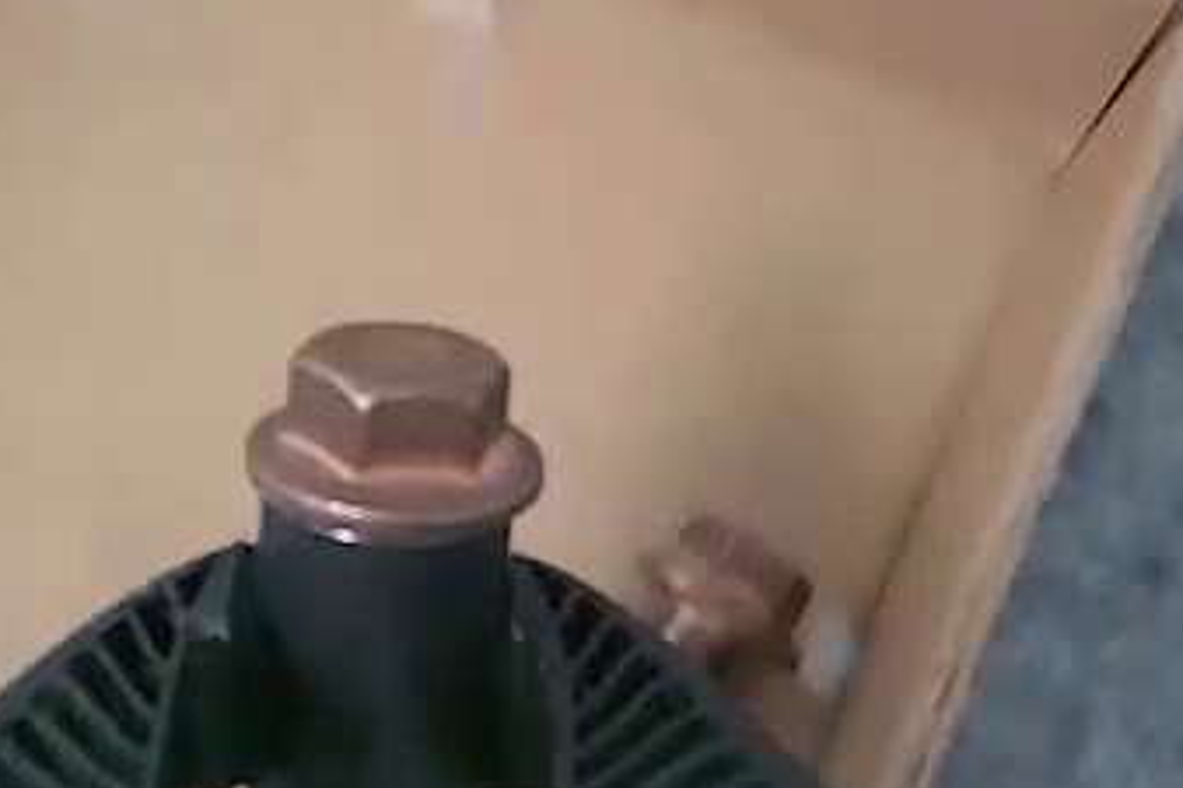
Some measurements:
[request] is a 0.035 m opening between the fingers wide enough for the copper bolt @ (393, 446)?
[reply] Yes
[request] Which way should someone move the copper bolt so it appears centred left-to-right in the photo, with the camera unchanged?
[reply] right
